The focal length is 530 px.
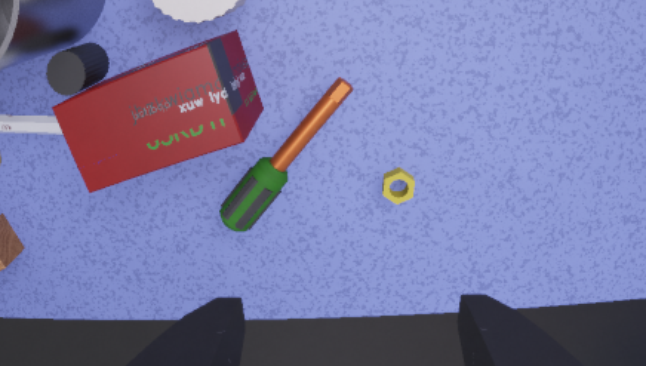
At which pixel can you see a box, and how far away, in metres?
[162, 113], 0.214 metres

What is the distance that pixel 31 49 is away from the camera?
0.673ft

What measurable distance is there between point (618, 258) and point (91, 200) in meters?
0.33

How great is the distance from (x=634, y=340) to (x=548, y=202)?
106.8 centimetres

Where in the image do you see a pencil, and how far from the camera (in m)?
[15, 123], 0.268 m

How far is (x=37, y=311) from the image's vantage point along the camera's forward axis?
32.9 centimetres

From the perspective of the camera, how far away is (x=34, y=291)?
32.3cm

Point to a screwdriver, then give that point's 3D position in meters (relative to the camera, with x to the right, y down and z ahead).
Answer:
(273, 169), at (-0.025, -0.007, 0.267)

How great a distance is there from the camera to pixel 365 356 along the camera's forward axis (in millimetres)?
1114

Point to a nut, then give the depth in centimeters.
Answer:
[397,194], 28.3 centimeters

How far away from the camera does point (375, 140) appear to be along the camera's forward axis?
0.909 feet

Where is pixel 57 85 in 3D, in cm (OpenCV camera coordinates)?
(-13.2, -5.1, 24.0)

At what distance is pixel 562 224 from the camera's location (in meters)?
0.29

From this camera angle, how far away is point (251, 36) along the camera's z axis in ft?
0.85

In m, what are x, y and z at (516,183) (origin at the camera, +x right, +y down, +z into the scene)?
(0.107, -0.001, 0.282)

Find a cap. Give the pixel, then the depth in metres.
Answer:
(77, 68), 0.237 metres

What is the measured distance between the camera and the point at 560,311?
1056 mm
